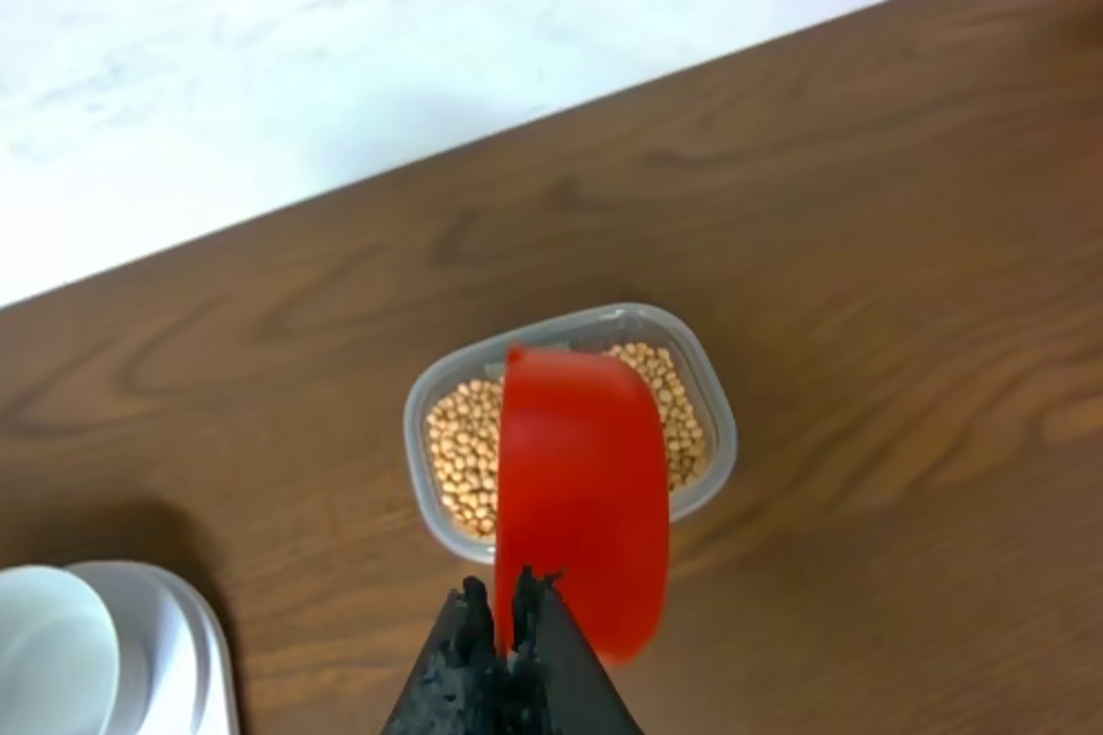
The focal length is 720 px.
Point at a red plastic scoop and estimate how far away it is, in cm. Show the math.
Location: (583, 490)
Opposite edges: (500, 502), (668, 507)
Size in the image = sqrt((668 - 500)**2 + (507 - 502)**2) = 168 px
True size ~ 2.7 cm
Distance = focal length * true size / size in the image = 720 * 2.7 / 168 = 11.6 cm
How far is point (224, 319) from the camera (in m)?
0.51
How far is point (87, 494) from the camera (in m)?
0.47
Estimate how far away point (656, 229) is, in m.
0.50
